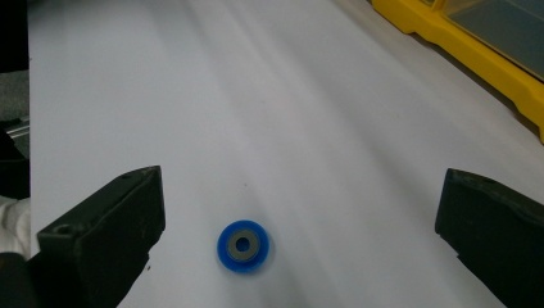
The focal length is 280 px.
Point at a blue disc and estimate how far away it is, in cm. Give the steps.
Pixel: (243, 243)
Endpoints: (217, 247), (268, 247)
Apparent span = 268 - 217 = 51 px
True span ≈ 3.0 cm
Distance from the camera = focal length · true span / apparent span = 280 · 3.0 / 51 = 16.5 cm
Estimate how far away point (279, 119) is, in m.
0.21
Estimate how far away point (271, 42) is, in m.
0.27
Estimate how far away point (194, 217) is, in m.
0.17
